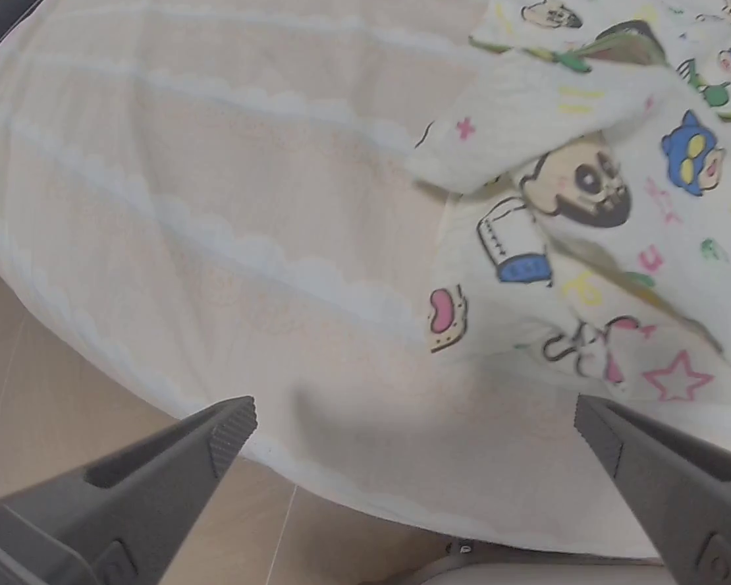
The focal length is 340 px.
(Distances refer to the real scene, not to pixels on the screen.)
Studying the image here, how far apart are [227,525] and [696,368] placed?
676mm

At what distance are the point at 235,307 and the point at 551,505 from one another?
5.90 inches

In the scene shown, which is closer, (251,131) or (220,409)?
(220,409)

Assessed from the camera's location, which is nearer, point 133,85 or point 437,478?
point 437,478

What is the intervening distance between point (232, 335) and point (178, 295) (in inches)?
1.37

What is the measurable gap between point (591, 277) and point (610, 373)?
39 mm

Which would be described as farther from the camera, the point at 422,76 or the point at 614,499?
the point at 422,76

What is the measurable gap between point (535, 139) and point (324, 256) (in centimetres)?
9.1

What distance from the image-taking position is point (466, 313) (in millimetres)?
125

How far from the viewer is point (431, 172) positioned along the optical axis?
122mm

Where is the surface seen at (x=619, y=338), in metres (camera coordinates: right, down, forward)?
(0.098, 0.022, 0.112)

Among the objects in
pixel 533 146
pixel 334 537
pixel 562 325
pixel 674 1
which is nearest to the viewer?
pixel 533 146

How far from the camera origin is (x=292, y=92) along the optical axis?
166mm

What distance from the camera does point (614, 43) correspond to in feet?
0.389

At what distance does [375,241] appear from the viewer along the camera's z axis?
13.8cm

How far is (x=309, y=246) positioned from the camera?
14.2 cm

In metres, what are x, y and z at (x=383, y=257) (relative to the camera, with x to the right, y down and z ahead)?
(0.007, -0.014, 0.136)

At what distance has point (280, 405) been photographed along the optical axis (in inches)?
5.29

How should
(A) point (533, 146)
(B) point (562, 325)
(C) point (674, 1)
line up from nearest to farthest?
(A) point (533, 146) < (B) point (562, 325) < (C) point (674, 1)

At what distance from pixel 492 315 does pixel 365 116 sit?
0.367 ft

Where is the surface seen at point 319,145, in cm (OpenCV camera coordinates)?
(-2.4, -6.9, 15.3)

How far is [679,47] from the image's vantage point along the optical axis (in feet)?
0.432

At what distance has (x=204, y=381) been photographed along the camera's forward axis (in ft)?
0.467
